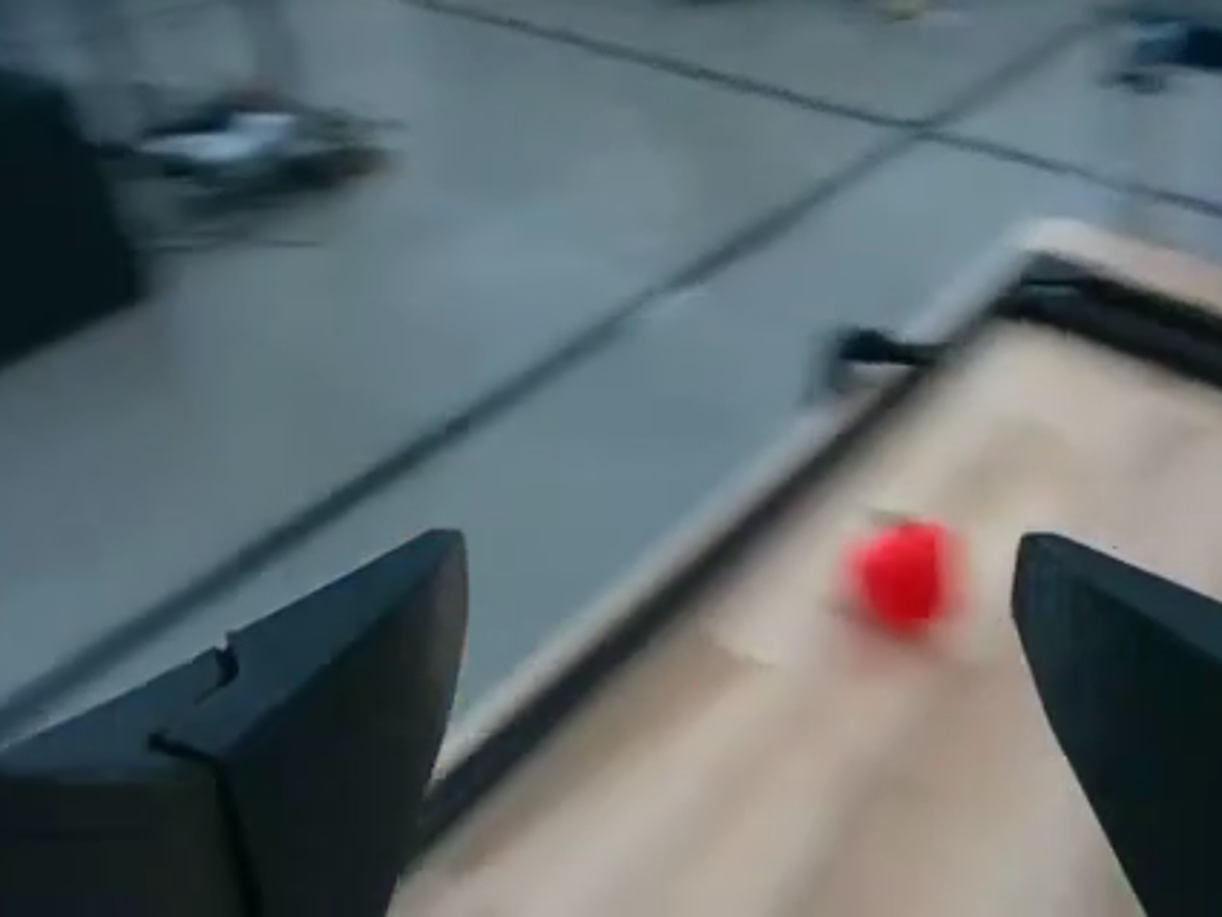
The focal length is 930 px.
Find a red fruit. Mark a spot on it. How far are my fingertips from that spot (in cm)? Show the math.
Where the fingertips would meet: at (746, 572), depth ≈ 11.0 cm
Red fruit: at (898, 573), depth ≈ 47.7 cm
Ahead = object depth − fingertip depth = 47.7 − 11.0 = 36.7 cm
Right of the fingertips ≈ 11.2 cm
Down from the fingertips ≈ 6.5 cm
Distance = √(ahead² + right² + down²) = √(36.7² + 11.2² + 6.5²) = 38.9 cm
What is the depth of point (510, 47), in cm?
391.1
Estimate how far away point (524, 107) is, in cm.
340.7
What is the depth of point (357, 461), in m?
1.925
